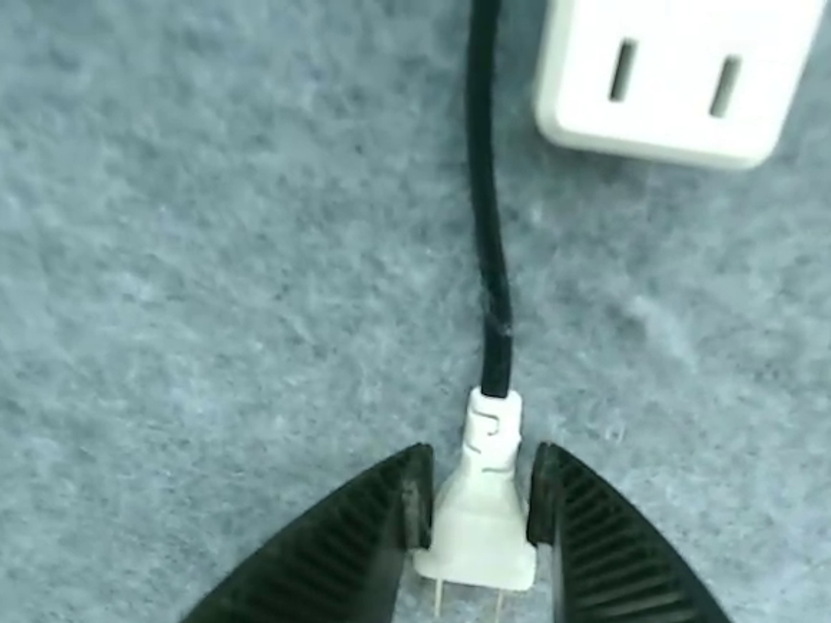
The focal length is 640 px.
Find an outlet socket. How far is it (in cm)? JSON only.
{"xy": [676, 80], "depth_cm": 7.4}
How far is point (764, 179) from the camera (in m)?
0.097
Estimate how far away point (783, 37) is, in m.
0.071
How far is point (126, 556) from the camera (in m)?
0.145
